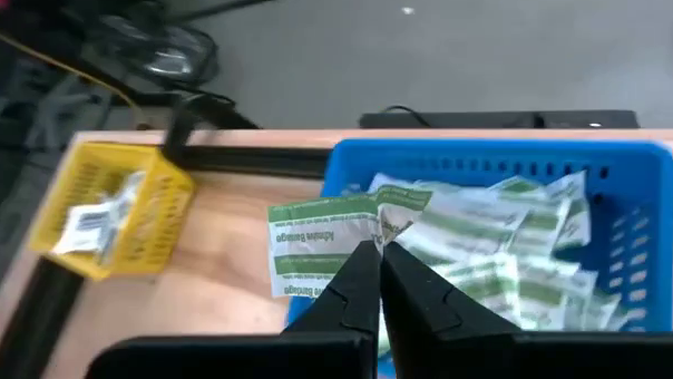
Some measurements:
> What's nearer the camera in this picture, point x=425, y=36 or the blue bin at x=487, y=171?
Should be the blue bin at x=487, y=171.
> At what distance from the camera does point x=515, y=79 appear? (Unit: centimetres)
I'd say 113 cm.
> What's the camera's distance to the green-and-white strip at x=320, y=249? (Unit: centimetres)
It's roughly 13 cm from the lens.
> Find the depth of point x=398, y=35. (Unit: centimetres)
It's about 144 cm away.
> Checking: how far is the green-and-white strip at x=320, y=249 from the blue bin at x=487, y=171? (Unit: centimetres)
~10 cm
